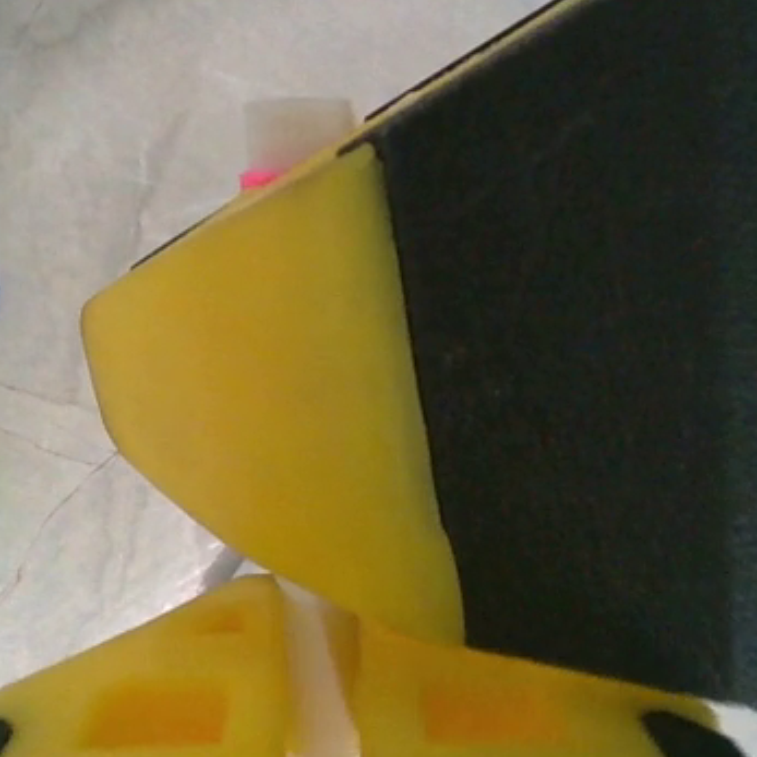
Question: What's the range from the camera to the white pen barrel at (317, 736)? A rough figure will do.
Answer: 0.08 m

